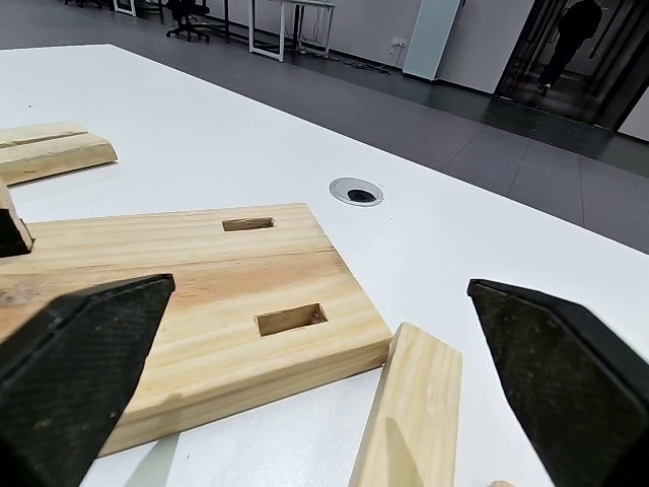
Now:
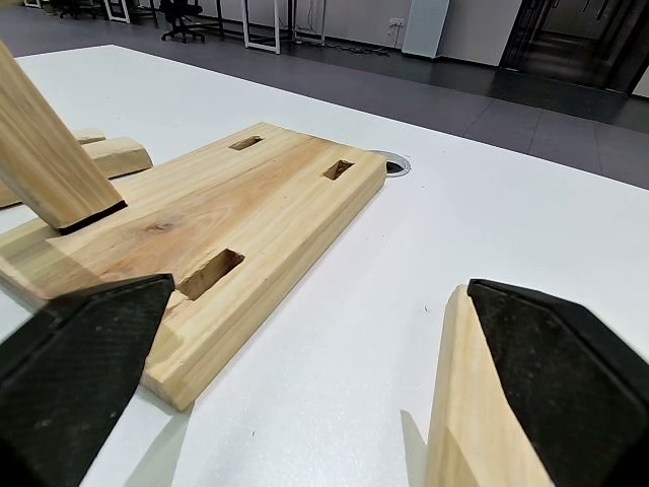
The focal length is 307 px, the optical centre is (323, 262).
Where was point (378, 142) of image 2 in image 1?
[357, 170]
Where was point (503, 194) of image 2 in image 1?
[465, 231]
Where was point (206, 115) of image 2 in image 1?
[192, 127]
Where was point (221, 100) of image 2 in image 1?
[209, 113]
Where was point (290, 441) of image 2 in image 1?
[218, 470]
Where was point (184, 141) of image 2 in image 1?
[165, 153]
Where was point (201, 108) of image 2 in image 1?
[188, 119]
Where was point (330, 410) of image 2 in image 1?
[261, 440]
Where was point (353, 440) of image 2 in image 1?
[279, 472]
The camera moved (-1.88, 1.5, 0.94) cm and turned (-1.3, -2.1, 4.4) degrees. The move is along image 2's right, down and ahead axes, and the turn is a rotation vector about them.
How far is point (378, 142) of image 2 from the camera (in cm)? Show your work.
In image 1: (357, 170)
Lens distortion: small
With the camera's turn undone = (357, 170) rotated by (1.3, 2.1, -4.4) degrees = (361, 159)
Disparity in x = 361 - 378 = -17 px
Pixels from centre = 361 - 323 = 38 px
Depth = (focal length * move right - pixels from centre * move ahead) / disparity = (307 * (-1.88) - 38 * 0.94) / (-17) = (-577.16 - 35.72) / (-17) = -612.88 / (-17) = 36.1 cm
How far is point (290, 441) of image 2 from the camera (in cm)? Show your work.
In image 1: (218, 470)
Lens distortion: small
With the camera's turn undone = (218, 470) rotated by (1.3, 2.1, -4.4) degrees = (247, 465)
Disparity in x = 247 - 290 = -43 px
Pixels from centre = 247 - 323 = -76 px
Depth = (focal length * move right - pixels from centre * move ahead) / disparity = (307 * (-1.88) - (-76) * 0.94) / (-43) = (-577.16 - (-71.44)) / (-43) = -505.72 / (-43) = 11.8 cm
